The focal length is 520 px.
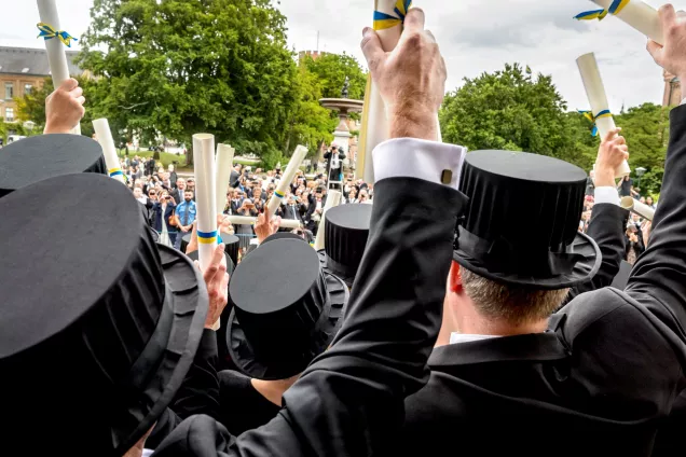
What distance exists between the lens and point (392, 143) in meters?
1.09

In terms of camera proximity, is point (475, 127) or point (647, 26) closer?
point (647, 26)

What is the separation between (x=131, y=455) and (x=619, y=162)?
2608mm

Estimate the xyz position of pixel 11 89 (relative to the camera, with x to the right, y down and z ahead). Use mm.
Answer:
(-48524, -20278, 76375)

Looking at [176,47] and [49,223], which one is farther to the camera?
[176,47]

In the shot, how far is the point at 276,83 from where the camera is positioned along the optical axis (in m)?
33.1

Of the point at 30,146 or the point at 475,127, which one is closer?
the point at 30,146

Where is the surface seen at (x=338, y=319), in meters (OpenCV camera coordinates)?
(-0.02, 0.44, 2.50)

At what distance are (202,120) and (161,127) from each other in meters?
2.51

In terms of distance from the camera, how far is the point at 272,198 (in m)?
4.66

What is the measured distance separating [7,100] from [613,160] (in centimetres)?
8946

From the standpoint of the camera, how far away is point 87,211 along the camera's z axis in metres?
1.09

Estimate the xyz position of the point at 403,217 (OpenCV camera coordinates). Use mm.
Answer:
(123, -23, 1054)

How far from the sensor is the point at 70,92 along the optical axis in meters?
2.42

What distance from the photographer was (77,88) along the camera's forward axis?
8.08ft

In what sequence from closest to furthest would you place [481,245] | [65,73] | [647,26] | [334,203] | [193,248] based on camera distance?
[481,245] → [647,26] → [65,73] → [193,248] → [334,203]

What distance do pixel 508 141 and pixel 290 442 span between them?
4142 cm

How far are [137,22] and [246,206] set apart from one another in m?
24.6

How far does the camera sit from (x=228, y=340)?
2.69 meters

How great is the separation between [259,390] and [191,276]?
96 cm

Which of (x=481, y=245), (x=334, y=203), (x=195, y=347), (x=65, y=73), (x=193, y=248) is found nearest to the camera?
(x=195, y=347)

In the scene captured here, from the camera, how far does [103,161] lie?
2133 millimetres

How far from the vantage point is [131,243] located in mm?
1037
